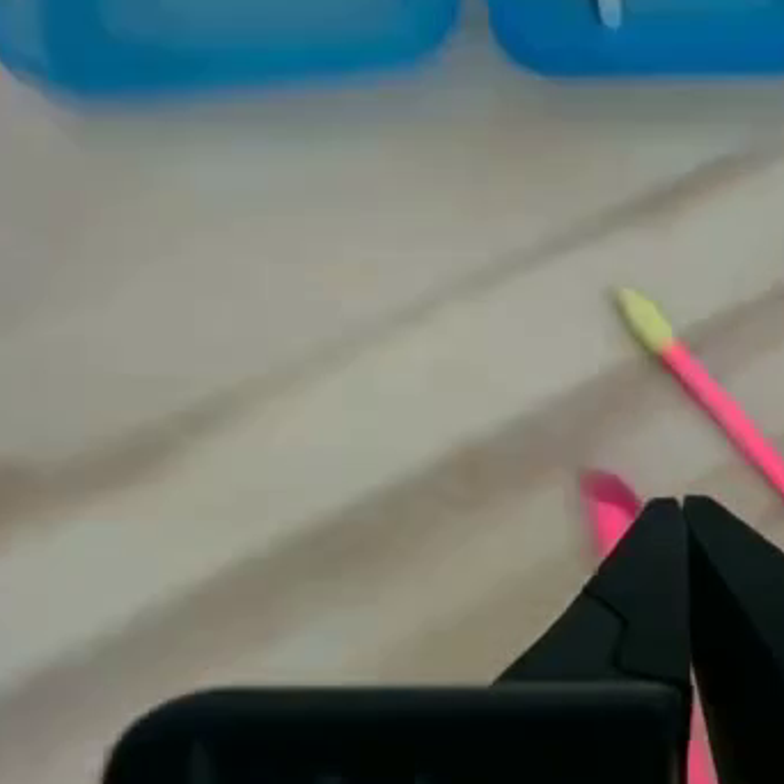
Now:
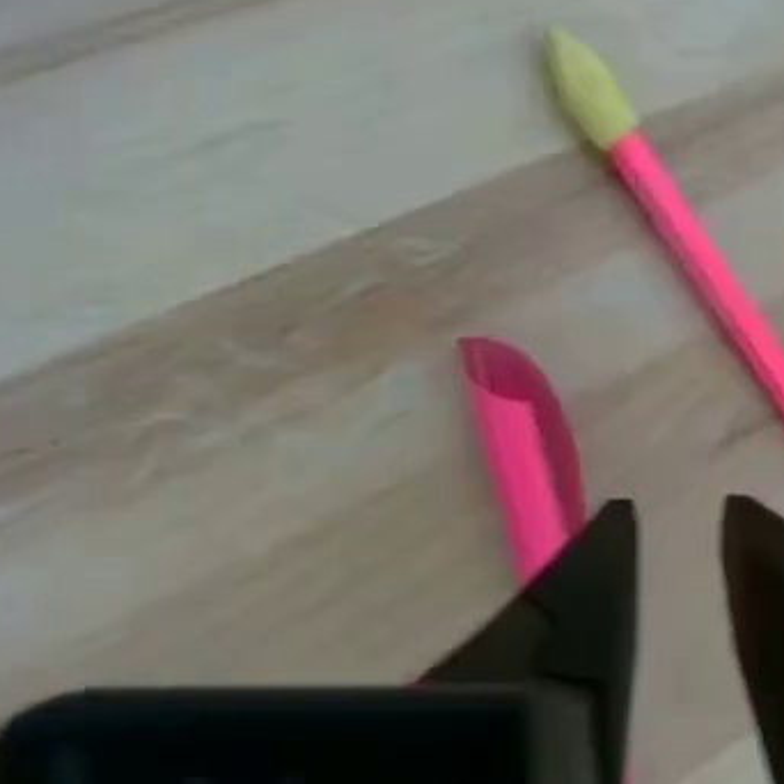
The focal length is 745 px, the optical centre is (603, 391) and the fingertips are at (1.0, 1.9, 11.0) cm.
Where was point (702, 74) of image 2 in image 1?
[714, 298]
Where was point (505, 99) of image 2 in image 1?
[596, 330]
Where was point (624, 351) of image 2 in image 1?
[682, 472]
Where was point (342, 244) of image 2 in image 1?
[505, 420]
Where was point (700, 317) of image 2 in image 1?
[729, 447]
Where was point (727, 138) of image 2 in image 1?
[737, 334]
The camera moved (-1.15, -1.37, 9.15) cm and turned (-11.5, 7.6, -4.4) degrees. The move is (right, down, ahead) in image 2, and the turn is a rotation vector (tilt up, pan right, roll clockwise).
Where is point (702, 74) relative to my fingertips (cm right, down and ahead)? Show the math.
In image 1: (714, 298)
Lens distortion: small
With the camera's turn undone = (714, 298) rotated by (11.5, -7.6, 4.4) degrees = (630, 148)
Disparity in y = 148 - 74 = 74 px
Pixels from centre = 148 - 391 = -243 px
Depth = (focal length · move down - pixels from centre · move ahead) / disparity = (745 · (-1.37) - (-243) · 9.15) / 74 = (-1020.65 - (-2223.45)) / 74 = 1202.8 / 74 = 16.3 cm
Right of the camera = (x - centre x) · depth / focal length = (702 - 603) · 16.3 / 745 = 2.2 cm
Down from the camera = (y - centre y) · depth / focal length = (74 - 391) · 16.3 / 745 = -6.9 cm
From the fingertips = (right, down, depth) - fingertips = (2.2, -6.9, 16.3) - (1.0, 1.9, 11.0) = (1.2, -8.8, 5.3) cm
If I closed now, would that point be between the fingertips? no
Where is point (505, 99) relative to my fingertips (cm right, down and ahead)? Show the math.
In image 1: (596, 330)
Lens distortion: small
With the camera's turn undone = (596, 330) rotated by (11.5, -7.6, 4.4) degrees = (505, 169)
Disparity in y = 169 - 99 = 70 px
Pixels from centre = 169 - 391 = -222 px
Depth = (focal length · move down - pixels from centre · move ahead) / disparity = (745 · (-1.37) - (-222) · 9.15) / 70 = (-1020.65 - (-2031.3)) / 70 = 1010.65 / 70 = 14.4 cm
Right of the camera = (x - centre x) · depth / focal length = (505 - 603) · 14.4 / 745 = -1.9 cm
Down from the camera = (y - centre y) · depth / focal length = (99 - 391) · 14.4 / 745 = -5.6 cm
From the fingertips = (right, down, depth) - fingertips = (-1.9, -5.6, 14.4) - (1.0, 1.9, 11.0) = (-2.9, -7.5, 3.4) cm
If I closed now, would that point be between the fingertips? no
